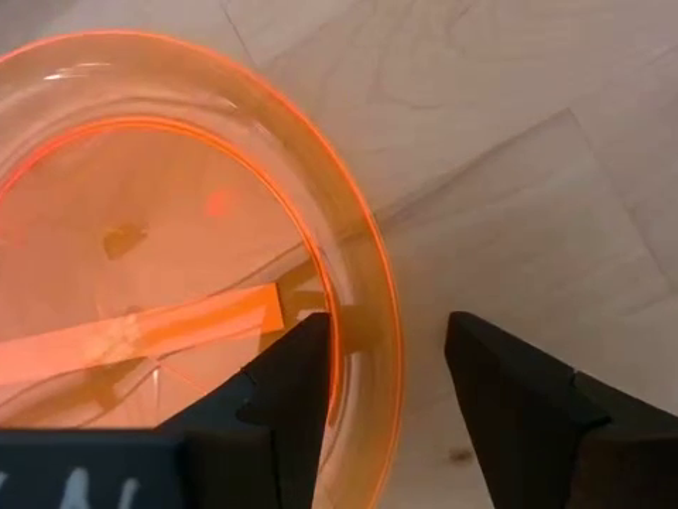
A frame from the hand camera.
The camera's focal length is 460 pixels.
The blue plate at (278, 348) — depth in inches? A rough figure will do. This photo doesn't show any blue plate.
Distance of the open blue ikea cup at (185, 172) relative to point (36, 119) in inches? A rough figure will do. I can't find the open blue ikea cup in this picture.
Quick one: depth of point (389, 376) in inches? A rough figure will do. Approx. 4 inches.
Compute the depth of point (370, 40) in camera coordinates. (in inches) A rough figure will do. Approx. 4 inches.
